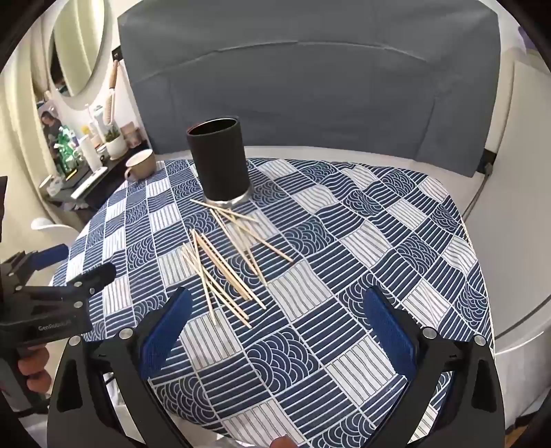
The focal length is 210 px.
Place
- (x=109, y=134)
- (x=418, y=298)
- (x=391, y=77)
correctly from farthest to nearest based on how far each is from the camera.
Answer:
(x=109, y=134) > (x=391, y=77) > (x=418, y=298)

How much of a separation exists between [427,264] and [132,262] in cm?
55.3

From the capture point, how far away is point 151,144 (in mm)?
680

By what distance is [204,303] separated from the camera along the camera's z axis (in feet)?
0.957

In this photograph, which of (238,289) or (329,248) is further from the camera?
(329,248)

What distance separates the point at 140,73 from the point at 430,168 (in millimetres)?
984

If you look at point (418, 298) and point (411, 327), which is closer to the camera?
point (411, 327)

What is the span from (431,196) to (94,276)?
2.013 feet

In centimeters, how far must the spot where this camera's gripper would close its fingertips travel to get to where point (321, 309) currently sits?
17.4

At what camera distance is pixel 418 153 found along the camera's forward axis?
0.485 m

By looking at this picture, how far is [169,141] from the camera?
65.4 centimetres

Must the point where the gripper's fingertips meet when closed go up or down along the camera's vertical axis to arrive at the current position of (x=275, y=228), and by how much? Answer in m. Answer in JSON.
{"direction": "up", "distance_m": 0.038}

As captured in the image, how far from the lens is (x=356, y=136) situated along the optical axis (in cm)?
51.8

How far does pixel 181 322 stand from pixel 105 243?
47.1 centimetres

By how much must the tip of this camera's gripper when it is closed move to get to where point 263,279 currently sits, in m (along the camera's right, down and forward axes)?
(-0.018, 0.038, 0.182)

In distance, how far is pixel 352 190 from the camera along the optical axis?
0.429m

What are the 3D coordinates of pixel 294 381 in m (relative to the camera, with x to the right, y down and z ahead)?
(0.024, 0.185, 0.209)

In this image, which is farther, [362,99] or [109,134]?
[109,134]

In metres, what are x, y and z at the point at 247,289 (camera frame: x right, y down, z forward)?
(-0.040, 0.089, 0.301)

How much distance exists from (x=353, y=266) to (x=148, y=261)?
1.200ft

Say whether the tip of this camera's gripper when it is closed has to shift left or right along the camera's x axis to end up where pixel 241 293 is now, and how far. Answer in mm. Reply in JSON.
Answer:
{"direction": "left", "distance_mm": 50}

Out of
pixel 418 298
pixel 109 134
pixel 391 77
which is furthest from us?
pixel 109 134

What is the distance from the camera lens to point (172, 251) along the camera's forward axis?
365 millimetres

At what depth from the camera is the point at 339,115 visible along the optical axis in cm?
48.6

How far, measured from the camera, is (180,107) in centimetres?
54.7

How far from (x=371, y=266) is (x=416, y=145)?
421 mm

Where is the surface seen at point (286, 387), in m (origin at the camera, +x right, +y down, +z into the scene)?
(0.013, 0.191, 0.204)
